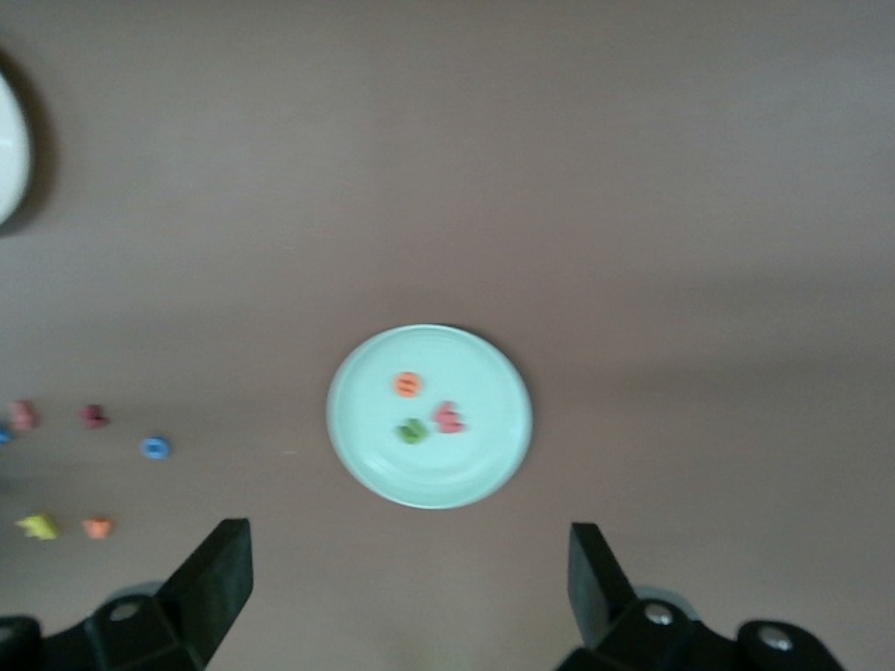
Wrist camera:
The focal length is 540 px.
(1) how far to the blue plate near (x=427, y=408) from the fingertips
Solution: Roughly 39.9 cm.
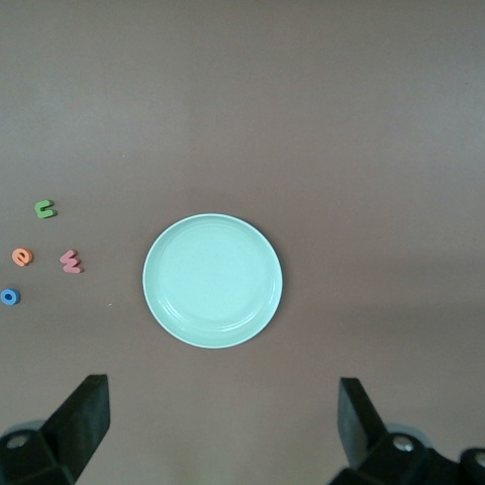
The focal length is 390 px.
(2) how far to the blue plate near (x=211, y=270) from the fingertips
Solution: Roughly 41.4 cm.
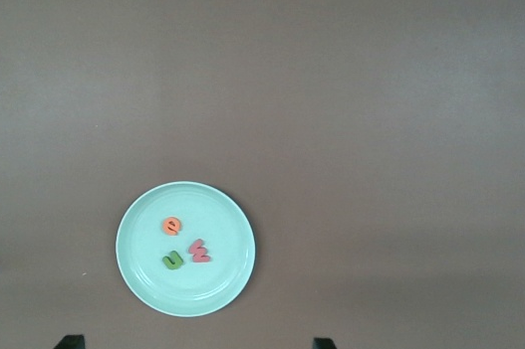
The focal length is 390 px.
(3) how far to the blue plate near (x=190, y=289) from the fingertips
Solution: Roughly 42.2 cm.
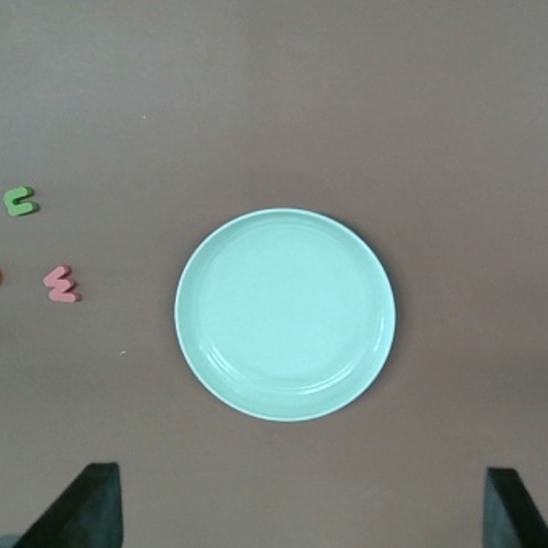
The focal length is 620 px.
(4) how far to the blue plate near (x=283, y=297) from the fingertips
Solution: Roughly 41.4 cm.
